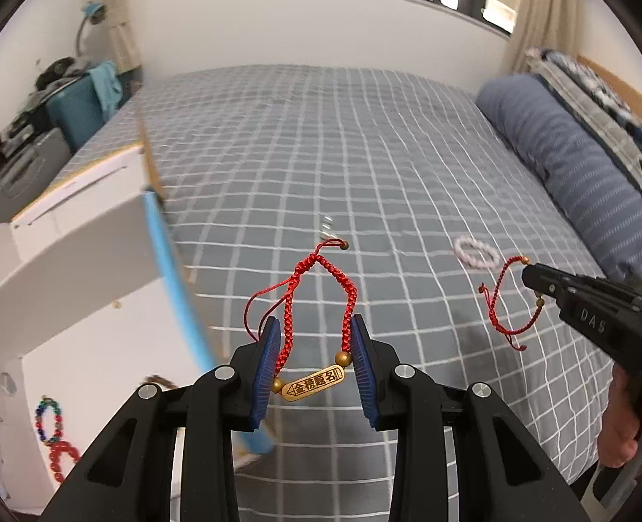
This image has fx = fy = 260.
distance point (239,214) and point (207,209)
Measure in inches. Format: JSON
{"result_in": 2.2}
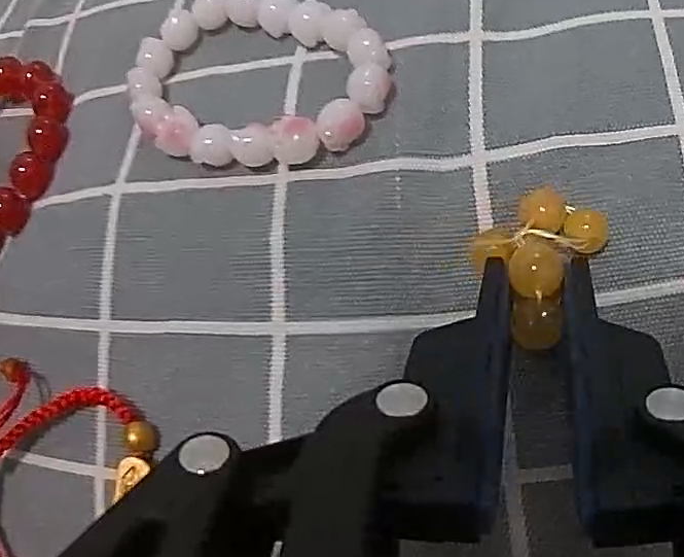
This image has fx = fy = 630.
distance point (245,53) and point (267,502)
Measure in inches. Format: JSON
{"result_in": 5.3}
